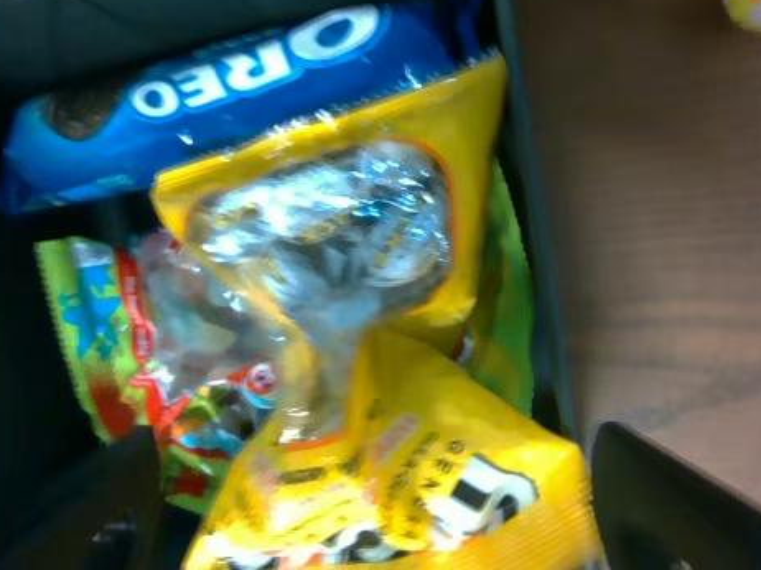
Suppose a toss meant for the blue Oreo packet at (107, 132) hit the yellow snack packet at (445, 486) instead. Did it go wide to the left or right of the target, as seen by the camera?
Right
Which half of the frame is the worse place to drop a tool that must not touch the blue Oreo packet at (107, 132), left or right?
Left
